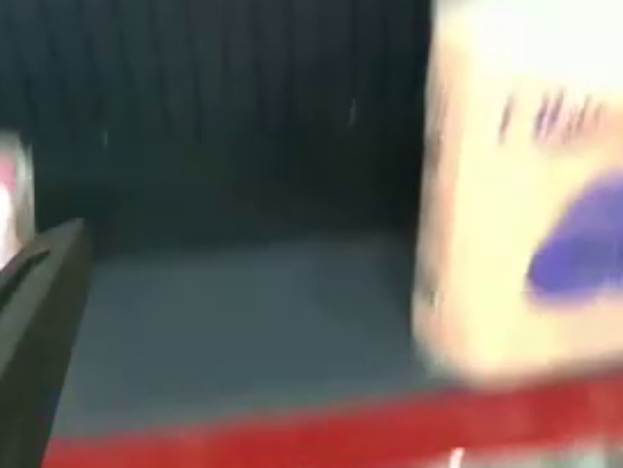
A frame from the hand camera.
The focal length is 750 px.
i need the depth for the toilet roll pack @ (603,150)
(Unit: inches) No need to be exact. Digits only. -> 12
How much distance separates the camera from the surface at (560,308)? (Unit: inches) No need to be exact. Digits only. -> 14
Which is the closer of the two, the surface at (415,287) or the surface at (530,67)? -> surface at (530,67)
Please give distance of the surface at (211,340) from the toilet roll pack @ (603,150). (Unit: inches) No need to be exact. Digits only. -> 9
